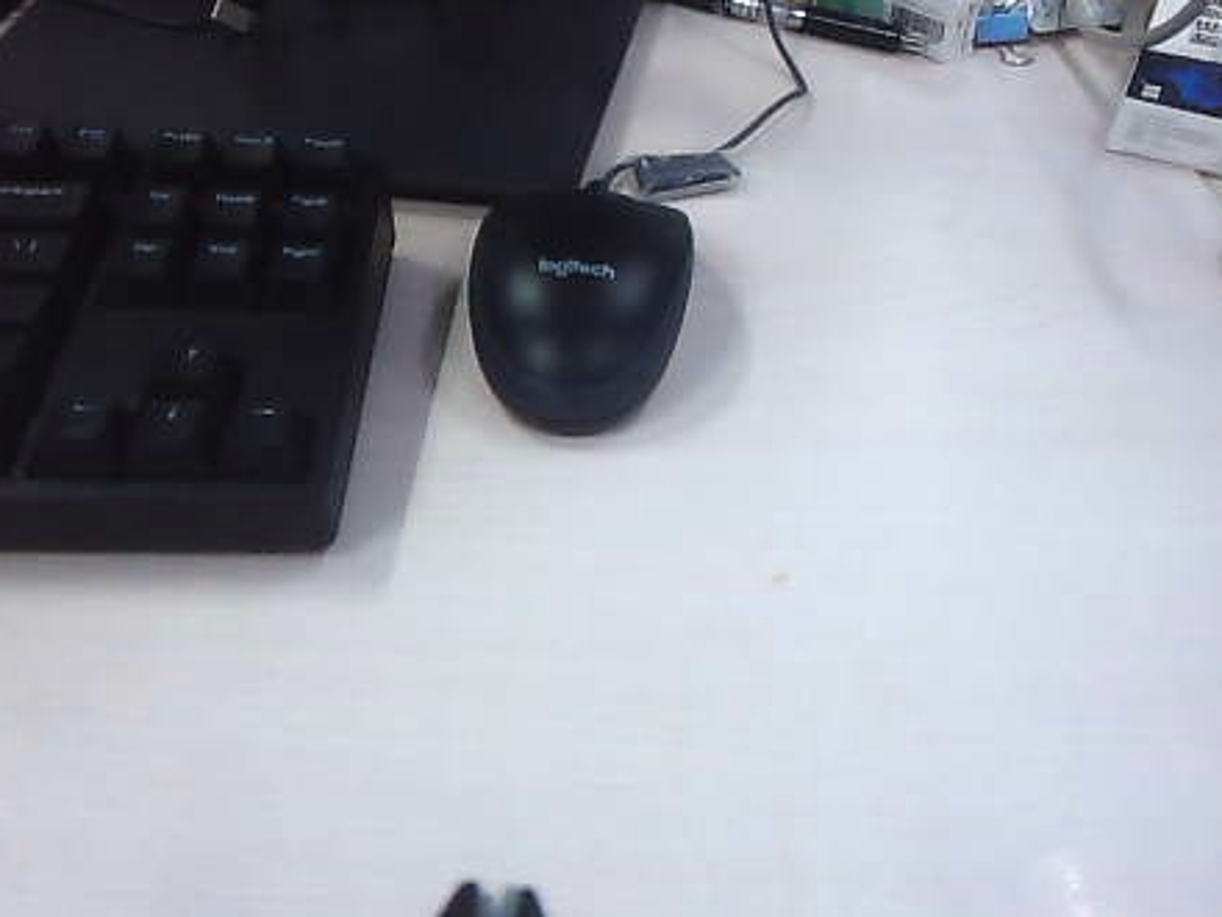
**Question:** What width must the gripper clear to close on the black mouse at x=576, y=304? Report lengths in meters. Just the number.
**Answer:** 0.058

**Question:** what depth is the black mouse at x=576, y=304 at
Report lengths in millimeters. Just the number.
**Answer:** 326

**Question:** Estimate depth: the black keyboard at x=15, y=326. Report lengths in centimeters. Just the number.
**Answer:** 29.7

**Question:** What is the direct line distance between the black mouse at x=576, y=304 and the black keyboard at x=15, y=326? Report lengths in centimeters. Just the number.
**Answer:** 13.4

